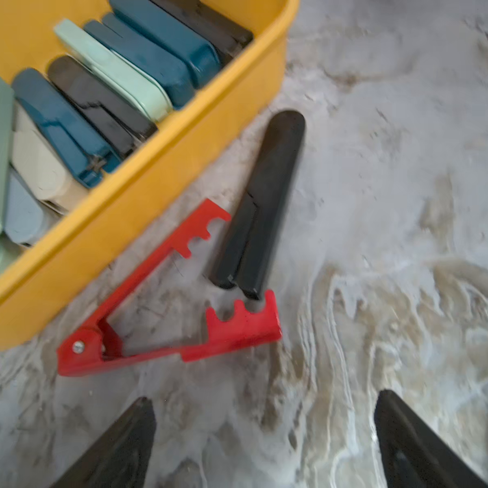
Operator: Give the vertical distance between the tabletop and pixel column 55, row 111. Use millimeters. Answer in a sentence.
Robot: Its height is 31 mm.
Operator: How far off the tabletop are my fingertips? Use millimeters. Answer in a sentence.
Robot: The tips are 88 mm up.
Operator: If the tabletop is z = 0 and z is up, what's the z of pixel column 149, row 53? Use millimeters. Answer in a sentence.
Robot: It's 32 mm up.
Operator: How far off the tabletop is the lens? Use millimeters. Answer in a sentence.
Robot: The camera is at 194 mm.
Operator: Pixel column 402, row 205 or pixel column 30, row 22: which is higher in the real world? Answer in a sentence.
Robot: Pixel column 30, row 22 is higher.
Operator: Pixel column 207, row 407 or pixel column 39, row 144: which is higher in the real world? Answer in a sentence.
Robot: Pixel column 39, row 144 is higher.
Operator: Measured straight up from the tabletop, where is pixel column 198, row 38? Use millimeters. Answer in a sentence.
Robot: It's 35 mm up.
